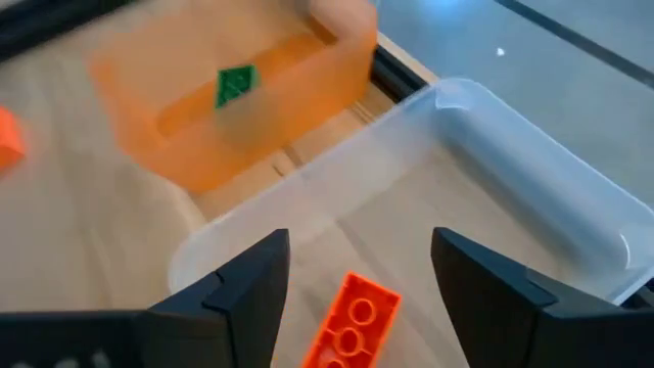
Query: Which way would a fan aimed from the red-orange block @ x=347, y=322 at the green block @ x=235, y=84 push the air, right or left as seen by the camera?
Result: Left
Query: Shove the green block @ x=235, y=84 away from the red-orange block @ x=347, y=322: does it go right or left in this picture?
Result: Left
